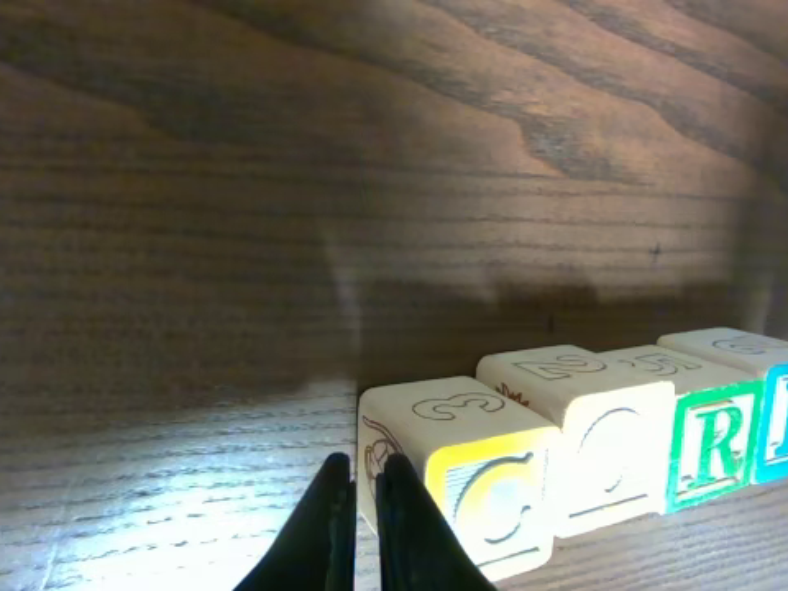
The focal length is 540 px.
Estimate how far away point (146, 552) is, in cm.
10.5
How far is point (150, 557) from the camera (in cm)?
10.6
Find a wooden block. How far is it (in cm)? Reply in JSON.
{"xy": [718, 391], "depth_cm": 11.5}
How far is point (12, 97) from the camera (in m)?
0.085
